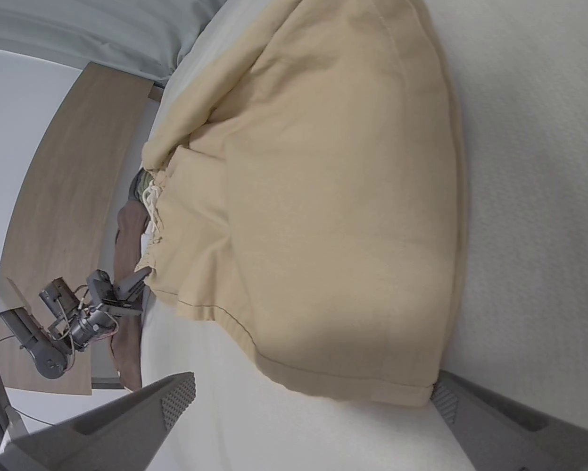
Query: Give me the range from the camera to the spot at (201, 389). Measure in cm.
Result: Approximately 19.8 centimetres
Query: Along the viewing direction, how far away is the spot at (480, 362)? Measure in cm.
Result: Approximately 6.1 centimetres
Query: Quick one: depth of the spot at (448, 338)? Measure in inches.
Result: Approximately 2.8 inches
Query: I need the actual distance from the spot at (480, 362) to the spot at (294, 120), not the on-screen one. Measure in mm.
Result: Approximately 177 millimetres
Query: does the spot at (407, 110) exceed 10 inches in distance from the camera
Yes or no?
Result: No
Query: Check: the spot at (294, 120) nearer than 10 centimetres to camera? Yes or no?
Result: No
